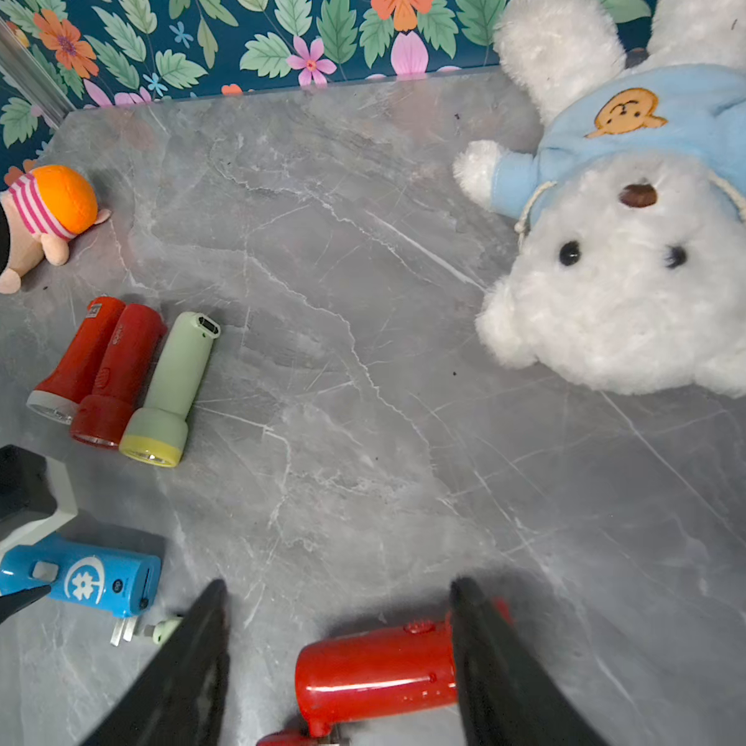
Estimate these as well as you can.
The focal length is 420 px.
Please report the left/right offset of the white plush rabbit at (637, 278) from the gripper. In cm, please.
15 cm right
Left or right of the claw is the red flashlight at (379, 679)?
right
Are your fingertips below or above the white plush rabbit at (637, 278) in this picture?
below
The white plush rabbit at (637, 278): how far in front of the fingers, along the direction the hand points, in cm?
14 cm
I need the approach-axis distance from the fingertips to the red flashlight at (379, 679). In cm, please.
6 cm
